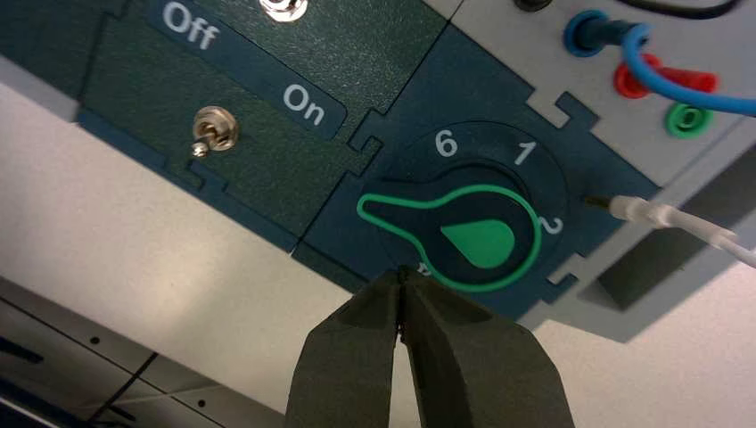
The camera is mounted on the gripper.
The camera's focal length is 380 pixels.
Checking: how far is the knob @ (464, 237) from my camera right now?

The camera is 12.9 cm from the knob @ (464, 237).

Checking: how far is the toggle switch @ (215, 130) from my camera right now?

The camera is 13.8 cm from the toggle switch @ (215, 130).

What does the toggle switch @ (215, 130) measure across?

It's about 1.6 cm across.

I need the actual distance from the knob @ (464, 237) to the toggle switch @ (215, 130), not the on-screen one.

Looks like 9.7 cm.

